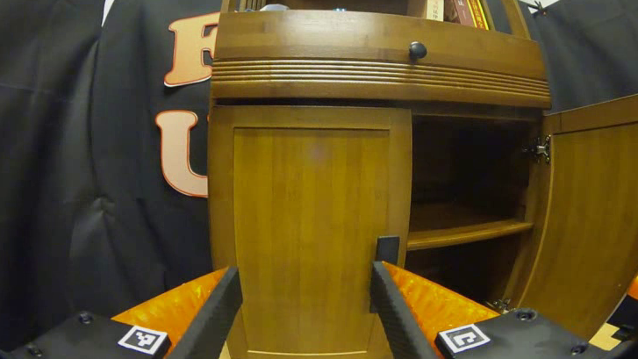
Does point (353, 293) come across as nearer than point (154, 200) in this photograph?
Yes

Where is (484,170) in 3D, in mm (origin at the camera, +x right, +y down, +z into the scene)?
(396, -10, 589)

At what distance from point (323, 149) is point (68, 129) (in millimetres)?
835

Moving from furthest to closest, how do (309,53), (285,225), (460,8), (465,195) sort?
(465,195)
(460,8)
(285,225)
(309,53)

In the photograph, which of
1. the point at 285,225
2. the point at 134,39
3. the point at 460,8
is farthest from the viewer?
the point at 134,39

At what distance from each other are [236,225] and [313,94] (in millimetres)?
227

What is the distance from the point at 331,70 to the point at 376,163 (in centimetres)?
15.5

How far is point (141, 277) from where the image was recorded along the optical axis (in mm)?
891

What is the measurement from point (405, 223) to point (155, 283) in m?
1.051

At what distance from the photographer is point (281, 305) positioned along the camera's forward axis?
0.404 meters

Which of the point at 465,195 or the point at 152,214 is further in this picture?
the point at 152,214

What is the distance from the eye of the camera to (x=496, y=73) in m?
0.357

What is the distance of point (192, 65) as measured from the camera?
2.674ft

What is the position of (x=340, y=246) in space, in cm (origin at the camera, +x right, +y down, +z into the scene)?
(3.1, 11.0, 39.5)

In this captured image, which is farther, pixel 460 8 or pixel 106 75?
pixel 106 75

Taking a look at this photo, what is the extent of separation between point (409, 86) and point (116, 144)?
0.958 metres

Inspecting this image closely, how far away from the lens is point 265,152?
0.363m

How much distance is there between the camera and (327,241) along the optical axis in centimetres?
39.2

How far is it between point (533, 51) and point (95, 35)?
1331 millimetres

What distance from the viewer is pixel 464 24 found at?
0.474 metres

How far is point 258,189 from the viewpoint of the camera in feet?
1.217

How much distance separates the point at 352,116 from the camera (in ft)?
1.188

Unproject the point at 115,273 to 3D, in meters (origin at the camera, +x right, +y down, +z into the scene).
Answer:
(-0.718, 0.422, 0.772)
